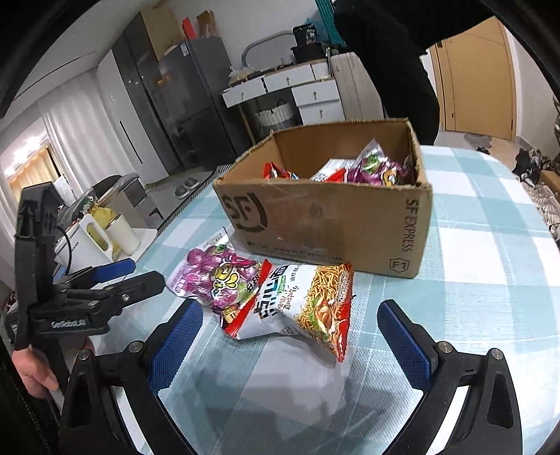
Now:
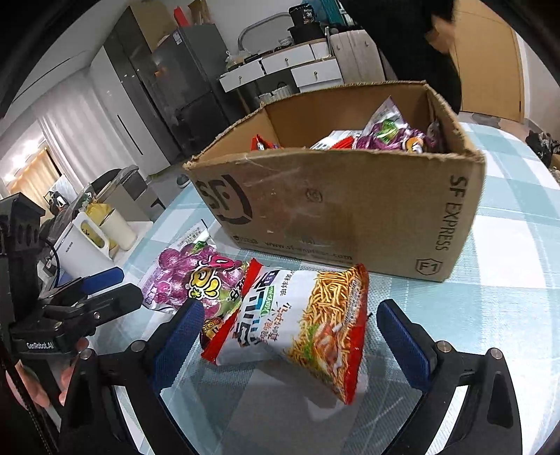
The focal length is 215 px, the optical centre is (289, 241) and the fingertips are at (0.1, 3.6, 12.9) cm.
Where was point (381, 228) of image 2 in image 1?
[362, 236]
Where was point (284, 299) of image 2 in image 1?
[293, 283]
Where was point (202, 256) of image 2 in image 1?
[223, 255]
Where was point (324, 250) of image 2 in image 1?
[320, 253]
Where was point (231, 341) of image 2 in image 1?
[252, 317]
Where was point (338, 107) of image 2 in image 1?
[336, 138]
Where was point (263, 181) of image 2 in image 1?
[280, 200]
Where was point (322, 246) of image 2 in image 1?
[319, 249]
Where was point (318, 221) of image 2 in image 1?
[317, 231]
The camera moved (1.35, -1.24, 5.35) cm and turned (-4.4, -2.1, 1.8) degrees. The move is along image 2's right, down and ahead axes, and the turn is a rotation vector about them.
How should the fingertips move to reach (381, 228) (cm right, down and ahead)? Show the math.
Match in image 1: (362, 236)
Lens distortion: small
Without the rotation = (362, 236) rotated by (4.4, 2.1, -1.8) degrees = (371, 217)
Shift in y = 217 - 228 = -11 px
Pixels from centre = 217 - 241 = -24 px
Depth = (focal length * move down - pixels from centre * move ahead) / shift = (215 * (-1.24) - (-24) * 5.35) / (-11) = (-266.6 - (-128.4)) / (-11) = -138.2 / (-11) = 12.6 cm
Right of the camera: about 5.7 cm
Down from the camera: about -0.8 cm
Offset = (right, down, depth) - fingertips = (5.7, -0.8, 12.6) - (0.1, 3.6, 12.9) = (5.6, -4.4, -0.3) cm
Would the fingertips close on that exact spot? no
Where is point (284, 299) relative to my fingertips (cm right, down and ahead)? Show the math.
Match in image 1: (293, 283)
Lens distortion: small
Without the rotation = (293, 283) rotated by (4.4, 2.1, -1.8) degrees = (302, 266)
Shift in y = 266 - 299 = -33 px
Pixels from centre = 266 - 241 = 25 px
Depth = (focal length * move down - pixels from centre * move ahead) / shift = (215 * (-1.24) - 25 * 5.35) / (-33) = (-266.6 - 133.75) / (-33) = -400.35 / (-33) = 12.1 cm
Right of the camera = (x - centre x) * depth / focal length = (284 - 289) * 12.1 / 215 = -0.3 cm
Down from the camera = (y - centre y) * depth / focal length = (299 - 241) * 12.1 / 215 = 3.3 cm
Offset = (right, down, depth) - fingertips = (-0.3, 3.3, 12.1) - (0.1, 3.6, 12.9) = (-0.4, -0.3, -0.8) cm
Would the fingertips close on that exact spot? yes
